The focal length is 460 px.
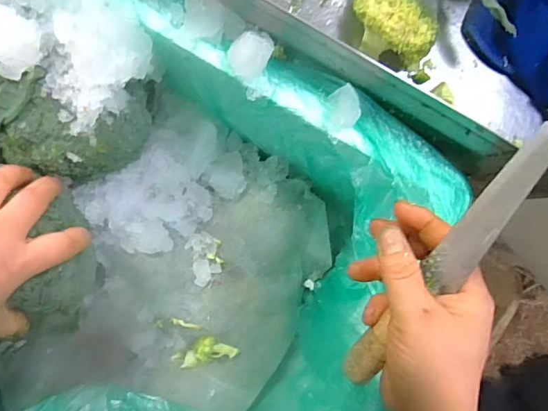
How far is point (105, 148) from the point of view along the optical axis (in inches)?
15.54

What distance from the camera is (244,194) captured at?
49.4 centimetres

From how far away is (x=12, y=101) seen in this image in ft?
1.208

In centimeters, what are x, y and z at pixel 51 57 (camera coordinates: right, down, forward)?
(-17.2, -11.3, 36.5)

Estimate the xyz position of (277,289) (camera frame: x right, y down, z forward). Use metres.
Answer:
(0.004, 0.091, 0.483)

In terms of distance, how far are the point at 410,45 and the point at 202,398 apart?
1.202 feet

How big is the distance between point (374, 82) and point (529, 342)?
4.433 feet

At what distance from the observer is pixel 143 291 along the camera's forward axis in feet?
1.538

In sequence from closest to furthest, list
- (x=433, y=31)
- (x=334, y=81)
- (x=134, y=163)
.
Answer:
(x=433, y=31), (x=334, y=81), (x=134, y=163)

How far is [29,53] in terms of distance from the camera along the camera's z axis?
1.153 ft

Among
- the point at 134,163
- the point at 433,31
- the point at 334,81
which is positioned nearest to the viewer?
the point at 433,31

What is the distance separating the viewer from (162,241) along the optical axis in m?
0.478

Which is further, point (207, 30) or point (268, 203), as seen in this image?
point (268, 203)

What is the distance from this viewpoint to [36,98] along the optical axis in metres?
0.370

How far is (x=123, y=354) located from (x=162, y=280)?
8.7cm

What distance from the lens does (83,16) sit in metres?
0.345

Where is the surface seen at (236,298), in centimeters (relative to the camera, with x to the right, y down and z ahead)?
(-4.0, 9.9, 47.8)

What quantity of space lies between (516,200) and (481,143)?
4.79 inches

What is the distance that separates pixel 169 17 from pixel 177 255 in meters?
0.233

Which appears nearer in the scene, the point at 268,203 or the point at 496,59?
the point at 496,59

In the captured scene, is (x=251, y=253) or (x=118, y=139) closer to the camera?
(x=118, y=139)

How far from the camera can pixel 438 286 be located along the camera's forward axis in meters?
0.279

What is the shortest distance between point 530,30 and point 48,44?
0.378 m
